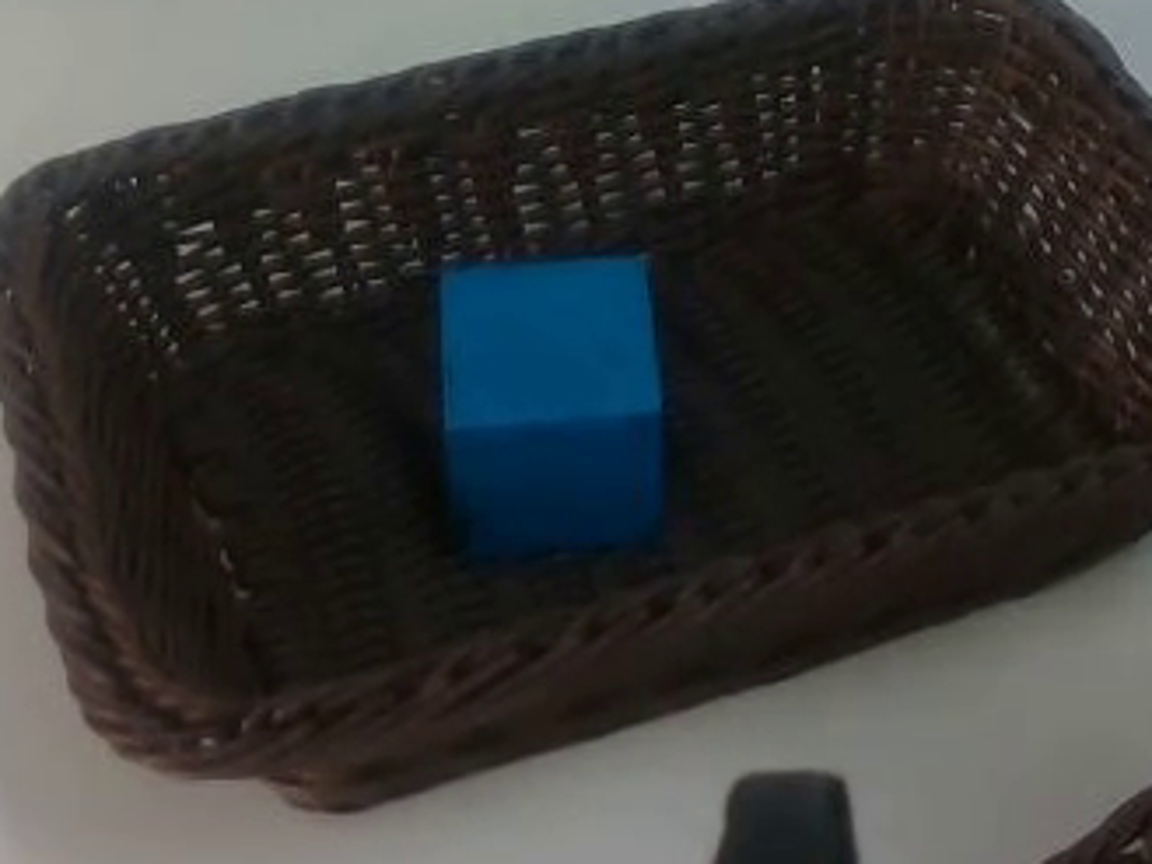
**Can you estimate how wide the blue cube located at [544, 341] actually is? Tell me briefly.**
About 4.9 centimeters across.

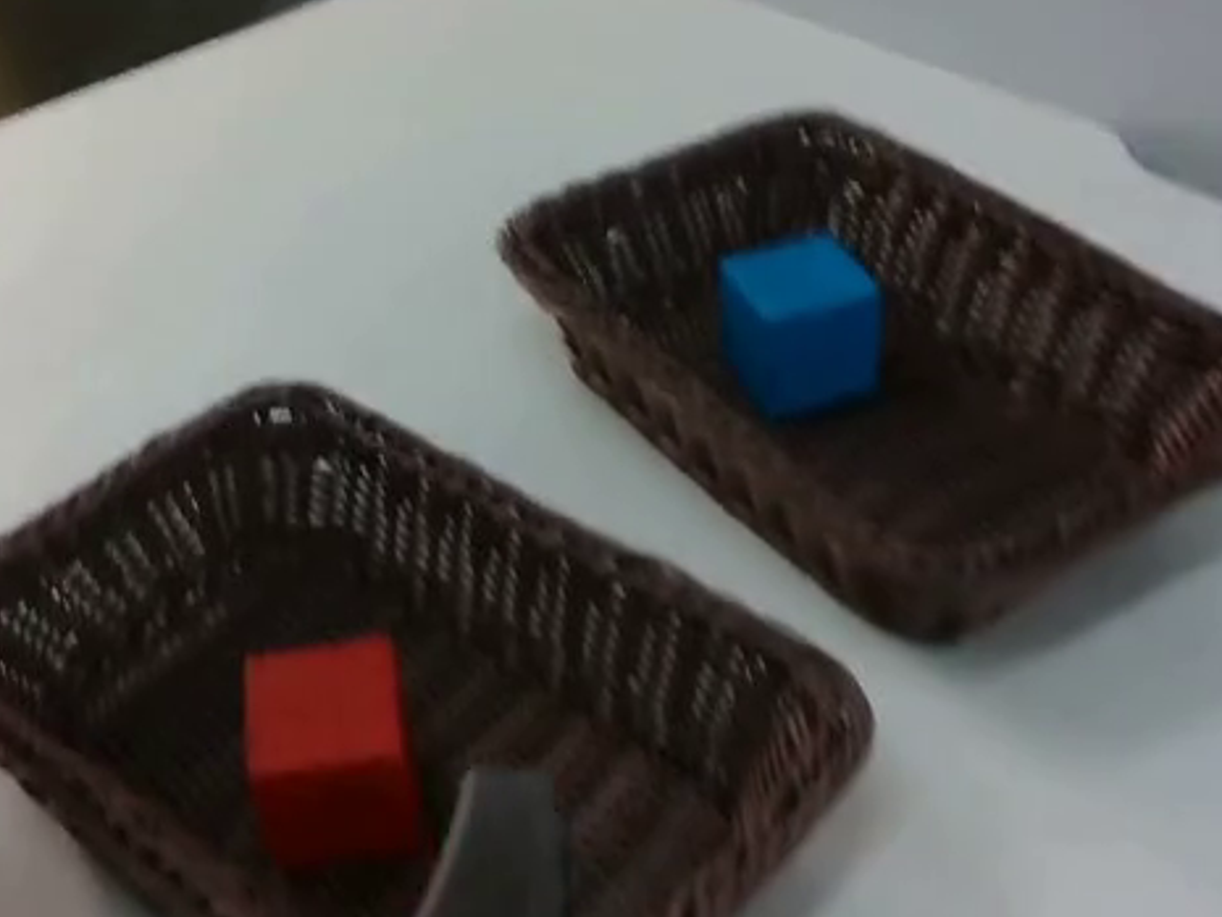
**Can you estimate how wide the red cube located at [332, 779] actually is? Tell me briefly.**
About 4.8 centimeters across.

